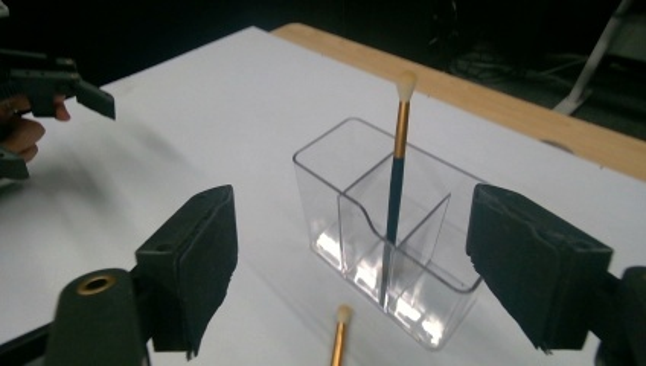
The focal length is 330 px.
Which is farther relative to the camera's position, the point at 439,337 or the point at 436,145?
the point at 436,145

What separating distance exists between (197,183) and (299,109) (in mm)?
165

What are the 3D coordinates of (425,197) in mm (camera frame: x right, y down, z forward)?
(73, 10, 234)

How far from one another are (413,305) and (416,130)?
23.9cm

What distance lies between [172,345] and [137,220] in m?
0.293

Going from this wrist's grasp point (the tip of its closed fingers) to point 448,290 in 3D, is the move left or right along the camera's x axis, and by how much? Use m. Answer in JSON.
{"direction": "right", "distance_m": 0.053}

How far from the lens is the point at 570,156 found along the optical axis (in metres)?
0.338

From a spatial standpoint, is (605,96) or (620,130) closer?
(620,130)

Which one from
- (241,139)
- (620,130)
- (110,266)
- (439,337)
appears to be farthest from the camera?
(620,130)

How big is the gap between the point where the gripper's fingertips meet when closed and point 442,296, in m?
0.093

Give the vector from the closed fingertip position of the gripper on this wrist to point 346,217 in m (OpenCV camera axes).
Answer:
(0.006, 0.014, 0.087)

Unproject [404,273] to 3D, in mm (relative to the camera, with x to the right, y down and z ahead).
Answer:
(46, 50, 184)

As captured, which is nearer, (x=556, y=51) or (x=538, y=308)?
(x=538, y=308)

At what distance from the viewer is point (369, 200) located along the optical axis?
22.3 centimetres

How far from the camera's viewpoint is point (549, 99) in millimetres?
1516

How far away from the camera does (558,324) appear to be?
67mm

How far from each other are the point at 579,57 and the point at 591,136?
174.5 centimetres

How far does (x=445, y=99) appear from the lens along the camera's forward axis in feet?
1.491

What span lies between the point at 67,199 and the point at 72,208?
0.018 meters

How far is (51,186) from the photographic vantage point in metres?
0.360

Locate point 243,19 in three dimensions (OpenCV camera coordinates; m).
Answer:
(-0.270, -0.556, 1.120)

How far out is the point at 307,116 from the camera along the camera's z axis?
16.61 inches

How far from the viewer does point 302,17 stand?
1.334 meters

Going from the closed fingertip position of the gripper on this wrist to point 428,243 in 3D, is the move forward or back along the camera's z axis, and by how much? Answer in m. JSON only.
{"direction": "forward", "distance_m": 0.119}

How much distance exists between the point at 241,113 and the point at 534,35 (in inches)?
62.87

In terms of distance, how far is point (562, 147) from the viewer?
374 millimetres

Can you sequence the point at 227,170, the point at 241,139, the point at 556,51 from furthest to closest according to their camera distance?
1. the point at 556,51
2. the point at 241,139
3. the point at 227,170
